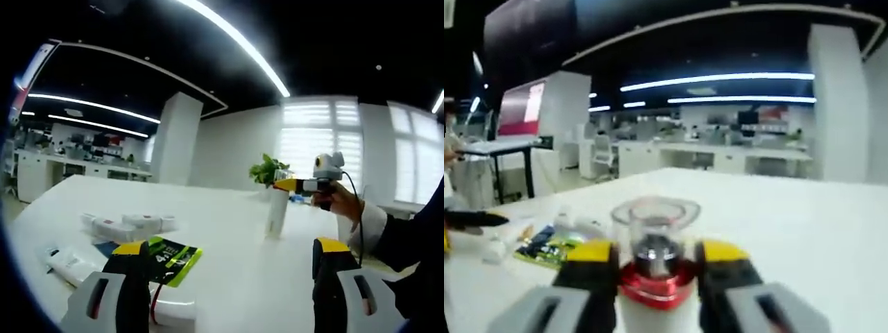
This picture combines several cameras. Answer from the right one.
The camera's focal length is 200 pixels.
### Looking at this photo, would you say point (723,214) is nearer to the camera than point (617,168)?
Yes.

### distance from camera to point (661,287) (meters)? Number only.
0.087

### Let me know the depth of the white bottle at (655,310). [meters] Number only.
0.089

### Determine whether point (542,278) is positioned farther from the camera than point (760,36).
No.

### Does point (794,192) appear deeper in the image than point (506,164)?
No.

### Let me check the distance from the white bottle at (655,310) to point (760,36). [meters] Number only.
3.675

